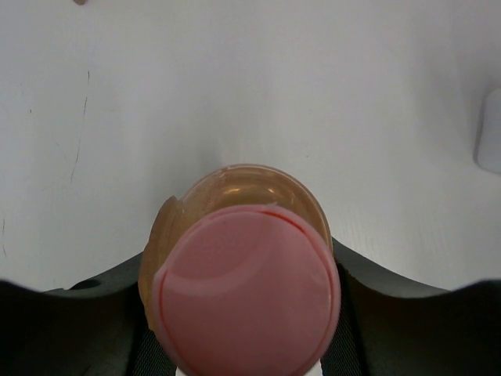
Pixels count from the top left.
Prompt: whats the distance to the pink cap near (246, 298) from the gripper fingers
Reply in plain English.
Response: Measured from the fingertips, the pink cap near (246, 298) is 0.083 m away.

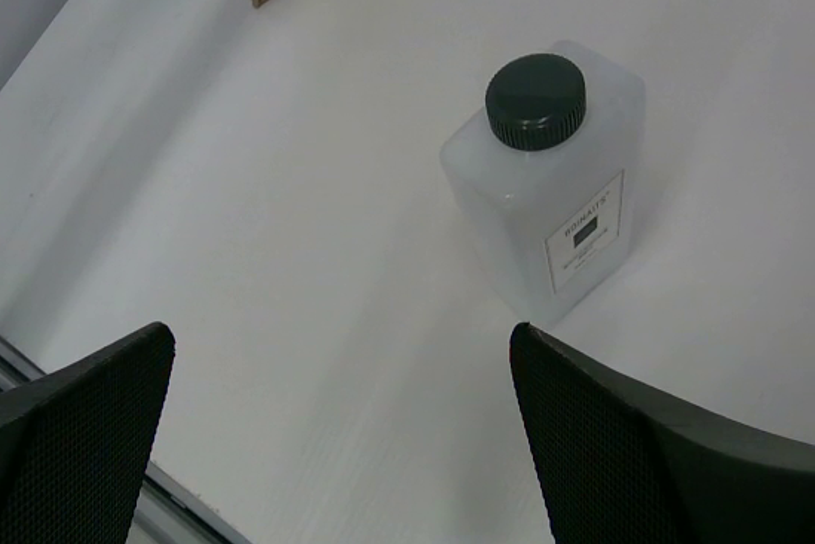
Prompt: whats the distance to the black cap near (536, 98) from the gripper fingers
Reply in plain English.
Response: Measured from the fingertips, the black cap near (536, 98) is 0.119 m away.

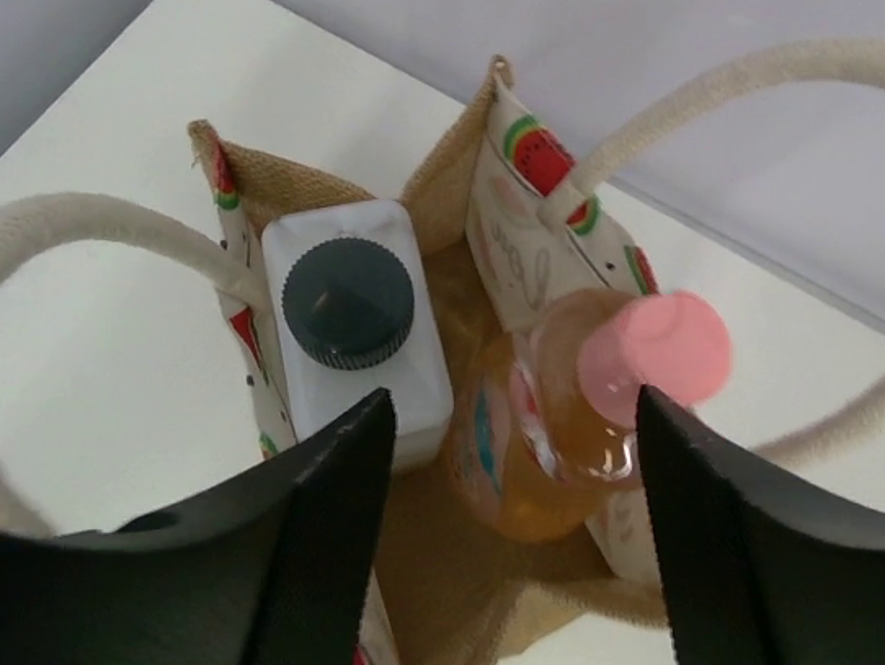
Prompt: whats the distance to the black cap near (346, 288) from the gripper fingers
Reply in plain English.
Response: Measured from the fingertips, the black cap near (346, 288) is 0.058 m away.

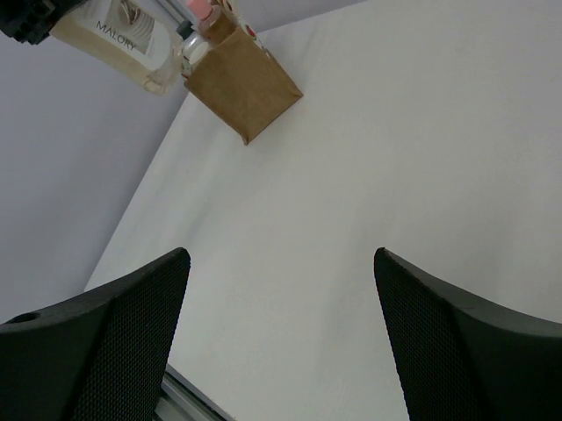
Prompt: whats the distance to the cream bottle near (114, 31) from the gripper fingers
Reply in plain English.
Response: Measured from the fingertips, the cream bottle near (114, 31) is 0.364 m away.

